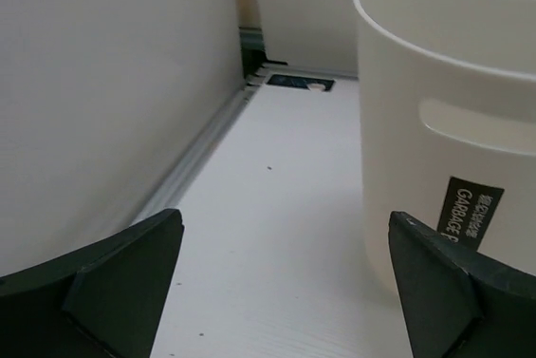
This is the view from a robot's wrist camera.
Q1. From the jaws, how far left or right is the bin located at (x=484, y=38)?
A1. About 15.8 cm right, I think.

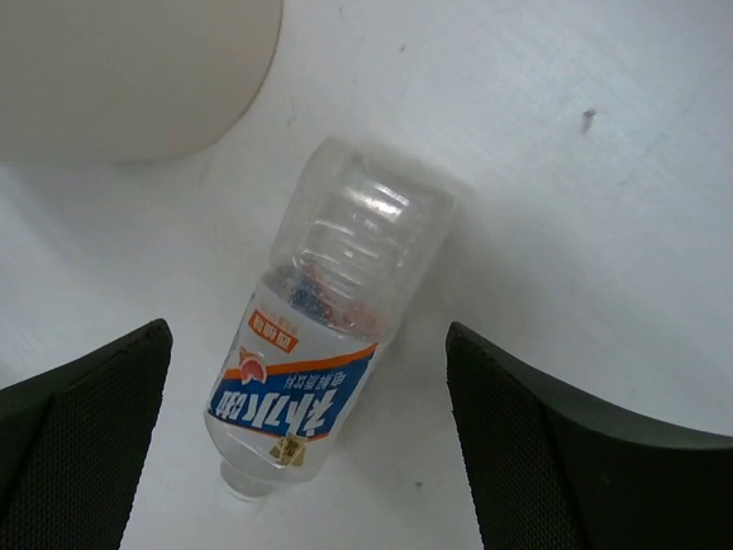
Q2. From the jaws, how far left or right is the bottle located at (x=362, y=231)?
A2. About 2.1 cm right, I think.

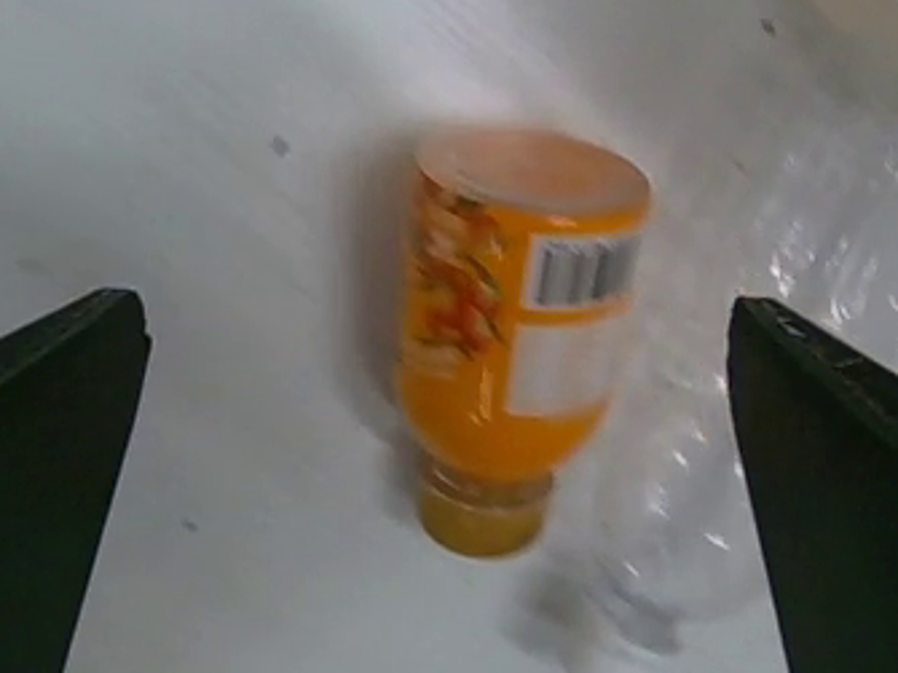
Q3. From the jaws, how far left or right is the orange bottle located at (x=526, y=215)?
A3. About 1.9 cm right, I think.

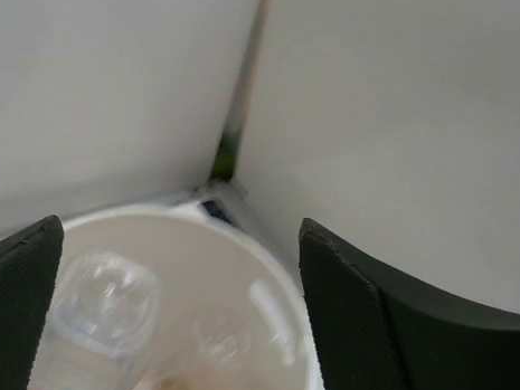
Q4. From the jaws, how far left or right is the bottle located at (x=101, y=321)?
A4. About 6.7 cm left, I think.

